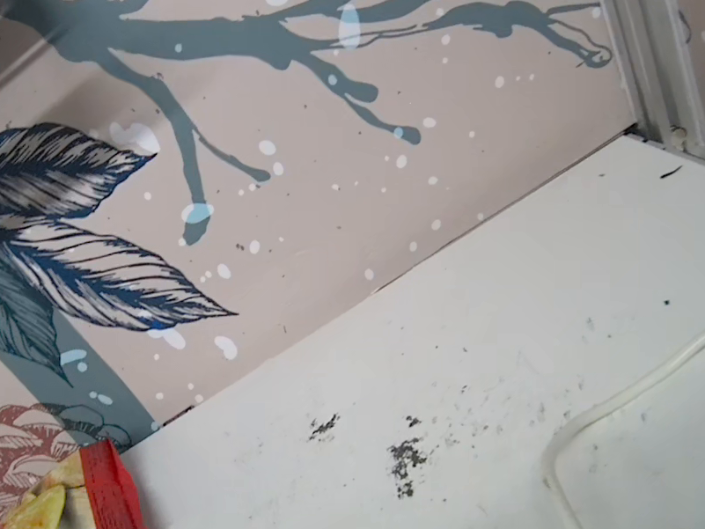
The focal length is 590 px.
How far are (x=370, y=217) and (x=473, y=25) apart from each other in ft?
0.573

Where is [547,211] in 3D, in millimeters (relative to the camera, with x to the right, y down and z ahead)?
(163, -38, 537)

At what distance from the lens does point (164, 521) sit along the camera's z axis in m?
0.460

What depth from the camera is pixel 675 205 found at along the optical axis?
1.490 ft

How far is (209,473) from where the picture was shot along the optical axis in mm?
482

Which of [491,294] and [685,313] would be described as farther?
[491,294]

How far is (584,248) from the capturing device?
46.8 centimetres

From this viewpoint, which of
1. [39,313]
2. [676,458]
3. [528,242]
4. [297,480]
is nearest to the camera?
[676,458]

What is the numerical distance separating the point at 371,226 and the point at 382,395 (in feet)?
0.638

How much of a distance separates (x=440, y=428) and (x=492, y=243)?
0.648 feet

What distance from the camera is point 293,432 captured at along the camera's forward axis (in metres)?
0.468

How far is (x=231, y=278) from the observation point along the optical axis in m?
0.591

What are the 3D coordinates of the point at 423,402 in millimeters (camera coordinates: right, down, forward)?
(49, 93, 419)

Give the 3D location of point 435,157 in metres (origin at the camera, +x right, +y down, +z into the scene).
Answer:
(0.075, -0.089, 0.588)

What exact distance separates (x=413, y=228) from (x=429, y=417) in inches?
9.39

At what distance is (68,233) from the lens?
0.549m

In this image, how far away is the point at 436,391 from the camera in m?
0.425

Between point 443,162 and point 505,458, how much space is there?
12.25 inches

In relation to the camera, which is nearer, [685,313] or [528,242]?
[685,313]

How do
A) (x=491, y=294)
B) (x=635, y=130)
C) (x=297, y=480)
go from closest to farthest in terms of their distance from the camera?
(x=297, y=480), (x=491, y=294), (x=635, y=130)

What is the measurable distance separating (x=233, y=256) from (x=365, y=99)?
0.183m

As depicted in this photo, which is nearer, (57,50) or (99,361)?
(57,50)

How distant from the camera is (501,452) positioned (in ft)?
1.156
